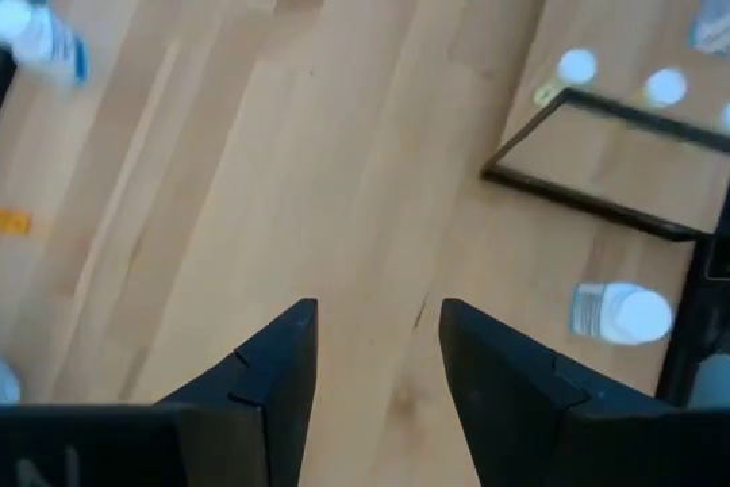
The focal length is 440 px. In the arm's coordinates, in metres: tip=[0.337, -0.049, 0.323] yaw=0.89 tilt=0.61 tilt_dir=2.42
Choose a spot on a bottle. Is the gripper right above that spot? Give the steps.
Bottle: pixel (621, 311)
Where the gripper would land: (342, 353)
Gap right in the picture ≈ 0.217 m
Gap up in the picture ≈ 0.028 m
Picture right, in the arm's axes = (cos(yaw), sin(yaw)) = (cos(0.89), sin(0.89)) = (0.629, 0.777)
Picture up, in the arm's axes = (-sin(yaw), cos(yaw)) = (-0.777, 0.629)
Move = gap right × picture right + gap up × picture up = 0.217 × (0.629, 0.777) + 0.028 × (-0.777, 0.629) = (0.115, 0.186) m
Goal = tip + move = (0.337, -0.049) + (0.115, 0.186) = (0.452, 0.137) m
Distance to move = √(0.115² + 0.186²) = 0.219 m
Lined up (within 0.02 m)? 0.219 ≥ 0.02, so no
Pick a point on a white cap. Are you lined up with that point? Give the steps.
White cap: pixel (579, 66)
Where the gripper would land: (342, 353)
Gap right in the picture ≈ 0.181 m
Gap up in the picture ≈ 0.209 m
Picture right, in the arm's axes = (cos(yaw), sin(yaw)) = (cos(0.89), sin(0.89)) = (0.629, 0.777)
Picture up, in the arm's axes = (-sin(yaw), cos(yaw)) = (-0.777, 0.629)
Move = gap right × picture right + gap up × picture up = 0.181 × (0.629, 0.777) + 0.209 × (-0.777, 0.629) = (-0.049, 0.272) m
Goal = tip + move = (0.337, -0.049) + (-0.049, 0.272) = (0.288, 0.223) m
Distance to move = √((-0.049)² + 0.272²) = 0.276 m
Lined up (within 0.02 m)? 0.276 ≥ 0.02, so no
